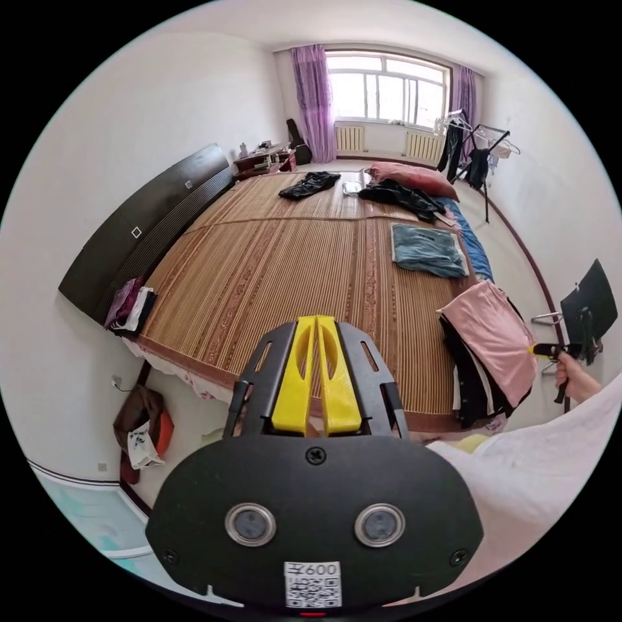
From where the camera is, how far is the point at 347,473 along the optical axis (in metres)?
0.04

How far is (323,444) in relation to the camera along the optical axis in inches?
1.92

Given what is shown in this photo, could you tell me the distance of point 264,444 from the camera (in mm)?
48

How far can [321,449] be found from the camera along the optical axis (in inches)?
1.87

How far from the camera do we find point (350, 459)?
44 mm

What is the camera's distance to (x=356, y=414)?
6.5 cm

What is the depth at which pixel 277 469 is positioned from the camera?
0.04 meters

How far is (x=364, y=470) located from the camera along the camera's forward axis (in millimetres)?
41

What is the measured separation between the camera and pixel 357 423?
62mm

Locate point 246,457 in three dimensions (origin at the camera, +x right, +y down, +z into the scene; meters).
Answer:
(-0.021, 0.043, 0.044)
